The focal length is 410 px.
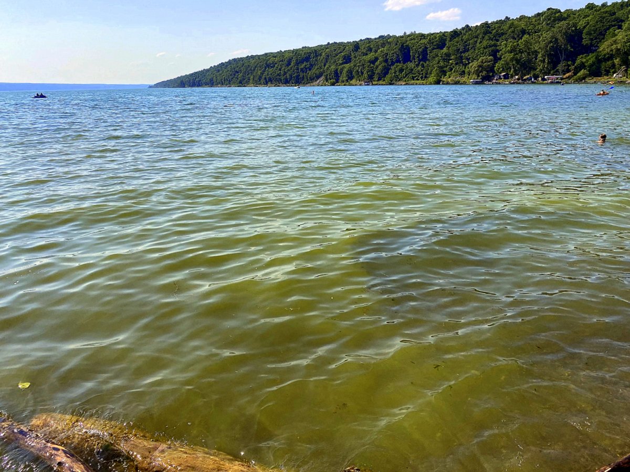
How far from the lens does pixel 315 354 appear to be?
4051 mm

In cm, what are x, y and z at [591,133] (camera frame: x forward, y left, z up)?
(1925, -1314, 487)

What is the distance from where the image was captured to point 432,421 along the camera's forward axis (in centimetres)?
321

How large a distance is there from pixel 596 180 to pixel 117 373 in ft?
39.1

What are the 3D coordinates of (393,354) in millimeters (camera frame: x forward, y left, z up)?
(3988, -772, -1169)

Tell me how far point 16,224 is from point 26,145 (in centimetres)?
1267

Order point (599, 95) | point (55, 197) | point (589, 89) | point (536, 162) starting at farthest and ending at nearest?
point (589, 89) > point (599, 95) > point (536, 162) > point (55, 197)

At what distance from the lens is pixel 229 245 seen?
6.82 m

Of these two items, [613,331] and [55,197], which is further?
[55,197]

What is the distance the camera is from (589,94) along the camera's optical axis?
52562mm

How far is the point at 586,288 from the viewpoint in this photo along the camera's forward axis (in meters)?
5.18

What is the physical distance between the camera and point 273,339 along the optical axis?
4.31 m

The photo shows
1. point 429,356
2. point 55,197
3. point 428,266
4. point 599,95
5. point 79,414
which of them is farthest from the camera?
point 599,95

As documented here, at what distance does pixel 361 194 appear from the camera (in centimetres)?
978

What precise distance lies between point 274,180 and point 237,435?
8.72 meters

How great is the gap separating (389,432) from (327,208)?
6030mm

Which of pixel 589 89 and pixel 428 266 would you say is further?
pixel 589 89

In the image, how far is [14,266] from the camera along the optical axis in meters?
6.06

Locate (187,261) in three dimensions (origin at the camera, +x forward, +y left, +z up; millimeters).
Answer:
(6219, 1960, -398)

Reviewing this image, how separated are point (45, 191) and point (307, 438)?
400 inches

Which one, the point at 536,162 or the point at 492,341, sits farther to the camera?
the point at 536,162

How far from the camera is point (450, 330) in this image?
14.3ft

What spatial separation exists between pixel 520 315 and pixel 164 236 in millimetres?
5754
